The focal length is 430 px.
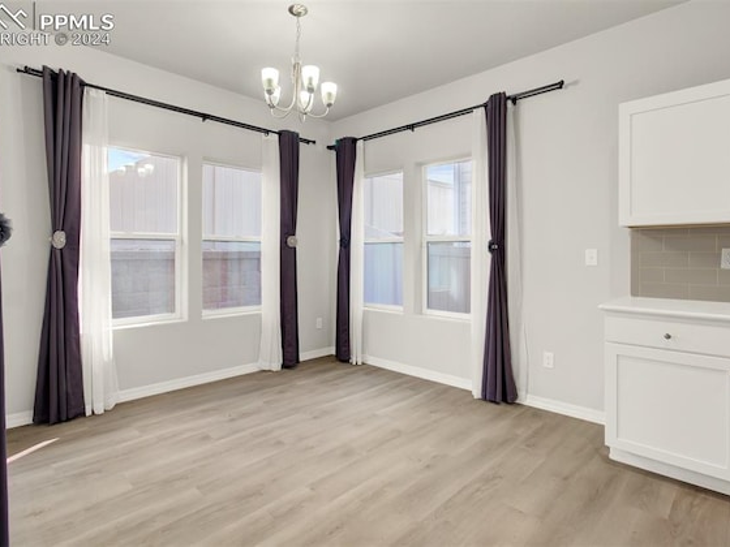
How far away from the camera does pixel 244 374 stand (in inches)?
173

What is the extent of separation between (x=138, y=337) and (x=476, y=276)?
2.95m

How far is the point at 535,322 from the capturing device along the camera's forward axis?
3491 millimetres

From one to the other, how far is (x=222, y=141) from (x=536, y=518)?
3966 millimetres

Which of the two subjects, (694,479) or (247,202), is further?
(247,202)

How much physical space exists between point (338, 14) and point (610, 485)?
330 cm

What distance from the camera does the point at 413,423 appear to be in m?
3.14

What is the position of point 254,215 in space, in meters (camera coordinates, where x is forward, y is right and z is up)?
(4.60, -1.18, 0.62)

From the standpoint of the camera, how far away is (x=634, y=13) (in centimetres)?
286

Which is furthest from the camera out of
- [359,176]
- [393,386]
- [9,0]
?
[359,176]

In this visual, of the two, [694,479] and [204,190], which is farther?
[204,190]

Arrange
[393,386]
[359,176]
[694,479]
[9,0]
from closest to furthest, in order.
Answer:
[694,479] < [9,0] < [393,386] < [359,176]

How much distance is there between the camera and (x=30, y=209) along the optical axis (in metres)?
3.11

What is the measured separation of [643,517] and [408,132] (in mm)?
3650

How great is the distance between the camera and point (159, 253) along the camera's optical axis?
392 centimetres

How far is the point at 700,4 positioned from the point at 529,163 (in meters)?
1.37

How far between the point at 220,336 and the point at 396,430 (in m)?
2.11

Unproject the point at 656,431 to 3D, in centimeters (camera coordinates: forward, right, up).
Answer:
(235, 160, -87)

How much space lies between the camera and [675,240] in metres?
2.78

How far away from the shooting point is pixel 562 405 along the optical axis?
3338 mm

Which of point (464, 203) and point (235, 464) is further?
point (464, 203)

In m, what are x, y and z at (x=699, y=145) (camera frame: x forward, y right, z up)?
(2.40, 1.87, 0.72)

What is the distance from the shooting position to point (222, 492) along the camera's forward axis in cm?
223
